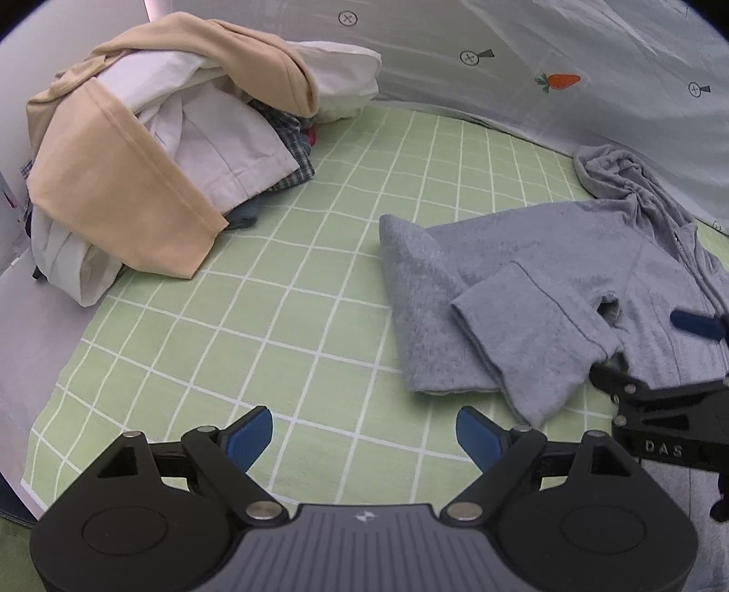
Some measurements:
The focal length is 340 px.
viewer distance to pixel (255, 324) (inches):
8.8
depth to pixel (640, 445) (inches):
4.6
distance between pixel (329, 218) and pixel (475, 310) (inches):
6.3
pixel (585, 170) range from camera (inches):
13.5
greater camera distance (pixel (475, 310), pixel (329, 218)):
pixel (329, 218)
